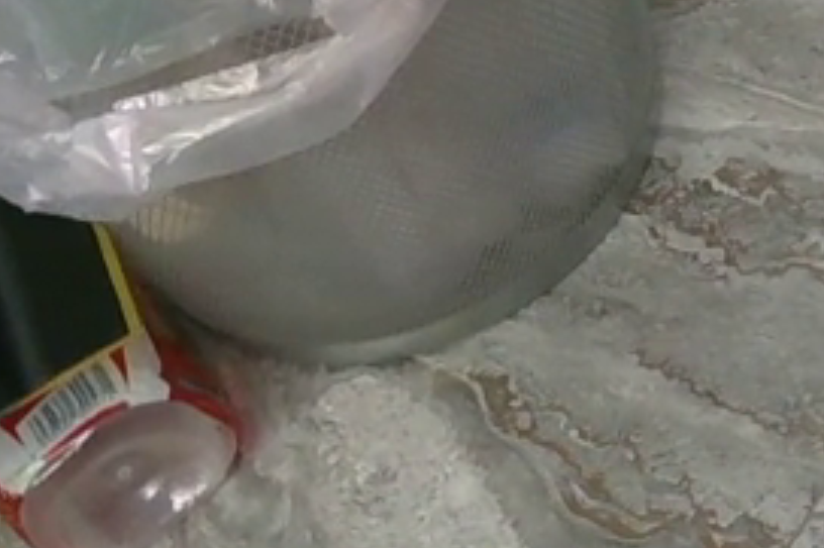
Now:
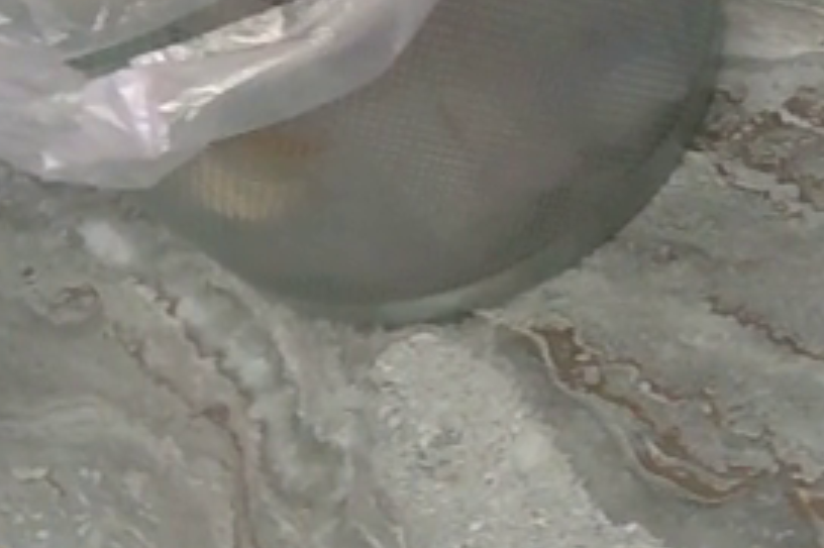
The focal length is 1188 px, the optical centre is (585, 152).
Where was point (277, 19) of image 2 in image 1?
[251, 73]
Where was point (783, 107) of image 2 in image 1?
[713, 176]
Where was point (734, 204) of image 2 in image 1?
[665, 264]
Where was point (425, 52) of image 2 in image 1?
[384, 109]
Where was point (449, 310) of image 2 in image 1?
[391, 354]
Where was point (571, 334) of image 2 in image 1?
[505, 381]
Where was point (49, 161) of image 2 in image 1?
[35, 194]
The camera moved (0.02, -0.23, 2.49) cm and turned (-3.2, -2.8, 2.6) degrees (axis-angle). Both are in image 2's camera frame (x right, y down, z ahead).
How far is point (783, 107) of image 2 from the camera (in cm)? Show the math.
Same point in image 1: (713, 176)
Lens distortion: small
With the camera's turn undone = (713, 176) rotated by (3.2, 2.8, -2.6) degrees = (772, 102)
Parallax in x = 772 − 783 = -11 px
Pixels from centre = 772 − 585 = 187 px
Depth = (focal length × move right − pixels from centre × move ahead) / parallax = (1188 × 0.02 − 187 × 2.49) / (-11) = (23.76 − 465.63) / (-11) = -441.87 / (-11) = 40.2 cm
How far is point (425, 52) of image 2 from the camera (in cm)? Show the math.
Same point in image 1: (384, 109)
Lens distortion: small
With the camera's turn undone = (384, 109) rotated by (3.2, 2.8, -2.6) degrees = (439, 51)
Parallax in x = 439 − 425 = 14 px
Pixels from centre = 439 − 585 = -146 px
Depth = (focal length × move right − pixels from centre × move ahead) / parallax = (1188 × 0.02 − (-146) × 2.49) / 14 = (23.76 − (-363.54)) / 14 = 387.3 / 14 = 27.7 cm
